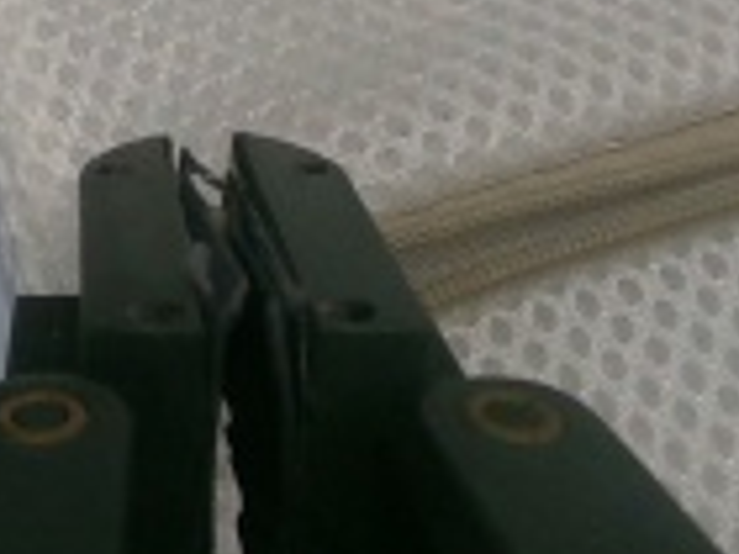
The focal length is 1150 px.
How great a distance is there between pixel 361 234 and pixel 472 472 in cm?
2.4

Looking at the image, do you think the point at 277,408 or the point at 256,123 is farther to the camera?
the point at 256,123

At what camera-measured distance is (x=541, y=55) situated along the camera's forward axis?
0.137 meters

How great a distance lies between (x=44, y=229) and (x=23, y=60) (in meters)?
0.027

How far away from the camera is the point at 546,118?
4.83 inches

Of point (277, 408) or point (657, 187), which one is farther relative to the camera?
point (657, 187)

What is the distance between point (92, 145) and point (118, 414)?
5.2 cm

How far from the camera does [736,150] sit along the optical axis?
5.49 inches

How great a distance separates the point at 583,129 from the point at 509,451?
59 mm

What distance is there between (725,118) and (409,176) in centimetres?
4.4

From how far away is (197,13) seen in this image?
0.127 metres

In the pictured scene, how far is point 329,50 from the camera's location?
5.03 inches

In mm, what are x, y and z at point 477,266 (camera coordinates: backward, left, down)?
(-113, -9, -1)

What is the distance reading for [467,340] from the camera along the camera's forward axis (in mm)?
110

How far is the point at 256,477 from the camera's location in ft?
0.275

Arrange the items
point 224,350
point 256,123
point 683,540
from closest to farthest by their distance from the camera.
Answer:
point 683,540 → point 224,350 → point 256,123

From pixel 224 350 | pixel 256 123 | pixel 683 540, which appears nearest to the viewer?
pixel 683 540

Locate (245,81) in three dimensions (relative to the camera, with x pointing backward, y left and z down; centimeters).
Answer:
(-12.1, 1.3, -2.1)

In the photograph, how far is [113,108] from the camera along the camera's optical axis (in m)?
0.117

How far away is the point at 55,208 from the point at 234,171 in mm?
24

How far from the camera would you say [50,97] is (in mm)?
121

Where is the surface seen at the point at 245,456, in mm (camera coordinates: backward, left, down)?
(-86, 9, 13)

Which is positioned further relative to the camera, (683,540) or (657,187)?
(657,187)
